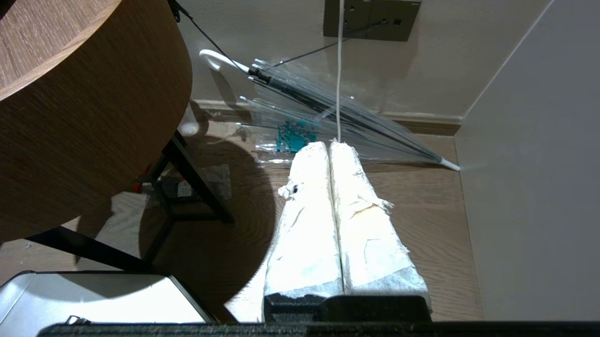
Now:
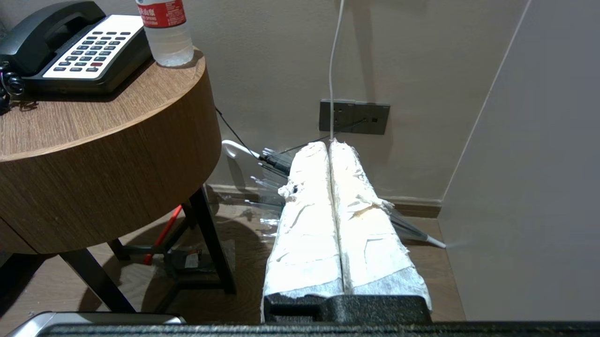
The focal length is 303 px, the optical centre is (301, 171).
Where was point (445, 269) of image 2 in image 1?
[457, 195]
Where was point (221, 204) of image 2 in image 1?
[211, 121]
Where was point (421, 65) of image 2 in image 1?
out of view
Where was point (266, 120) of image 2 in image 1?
[253, 23]
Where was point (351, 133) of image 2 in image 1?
[364, 40]
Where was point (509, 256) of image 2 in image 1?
[543, 205]
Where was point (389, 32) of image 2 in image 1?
out of view
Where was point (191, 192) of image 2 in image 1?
[158, 152]
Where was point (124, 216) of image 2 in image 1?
[68, 201]
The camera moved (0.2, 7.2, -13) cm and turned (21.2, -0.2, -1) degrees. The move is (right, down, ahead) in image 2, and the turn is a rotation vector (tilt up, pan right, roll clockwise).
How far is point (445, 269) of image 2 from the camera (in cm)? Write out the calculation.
In image 1: (457, 195)
Lens distortion: small
Corrected for the turn = (457, 195) rotated by (-21.2, 0.2, 1) degrees = (474, 320)
Disparity in y = 320 - 269 = 51 px
Pixels from centre = 320 - 171 = 149 px
Depth = (focal length * move down - pixels from centre * move ahead) / disparity = (303 * 7.2 - 149 * (-13)) / 51 = (2181.6 - (-1937)) / 51 = 4118.6 / 51 = 80.8 cm
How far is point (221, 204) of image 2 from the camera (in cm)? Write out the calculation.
In image 1: (211, 121)
Lens distortion: small
Corrected for the turn = (211, 121) rotated by (-21.2, 0.2, 1) degrees = (211, 233)
Disparity in y = 233 - 204 = 29 px
Pixels from centre = 233 - 171 = 62 px
Depth = (focal length * move down - pixels from centre * move ahead) / disparity = (303 * 7.2 - 62 * (-13)) / 29 = (2181.6 - (-806)) / 29 = 2987.6 / 29 = 103.0 cm
